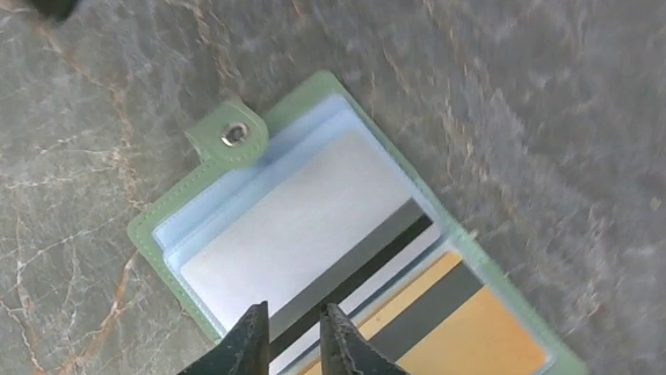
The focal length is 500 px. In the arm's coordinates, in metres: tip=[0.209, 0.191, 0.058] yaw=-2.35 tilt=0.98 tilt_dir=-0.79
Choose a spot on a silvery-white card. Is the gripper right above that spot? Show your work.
Silvery-white card: at (297, 233)
Where the gripper would land: (294, 311)
Error right in the picture ≈ 0.001 m
Error up in the picture ≈ 0.029 m
Picture right, in the arm's axes = (cos(yaw), sin(yaw)) = (cos(-2.35), sin(-2.35)) = (-0.703, -0.711)
Picture up, in the arm's axes = (-sin(yaw), cos(yaw)) = (0.711, -0.703)
Move = error right × picture right + error up × picture up = 0.001 × (-0.703, -0.711) + 0.029 × (0.711, -0.703) = (0.020, -0.021) m
Target = tip + move = (0.209, 0.191) + (0.020, -0.021) = (0.229, 0.170) m
Distance to move = √(0.020² + (-0.021)²) = 0.029 m
Lined up (within 0.02 m)? 0.029 ≥ 0.02, so no
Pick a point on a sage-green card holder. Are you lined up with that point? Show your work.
Sage-green card holder: at (165, 209)
Where the gripper would land: (294, 311)
Error right in the picture ≈ -0.051 m
Error up in the picture ≈ 0.040 m
Picture right, in the arm's axes = (cos(yaw), sin(yaw)) = (cos(-2.35), sin(-2.35)) = (-0.703, -0.711)
Picture up, in the arm's axes = (-sin(yaw), cos(yaw)) = (0.711, -0.703)
Move = error right × picture right + error up × picture up = -0.051 × (-0.703, -0.711) + 0.040 × (0.711, -0.703) = (0.064, 0.008) m
Target = tip + move = (0.209, 0.191) + (0.064, 0.008) = (0.273, 0.199) m
Distance to move = √(0.064² + 0.008²) = 0.064 m
Lined up (within 0.02 m)? 0.064 ≥ 0.02, so no
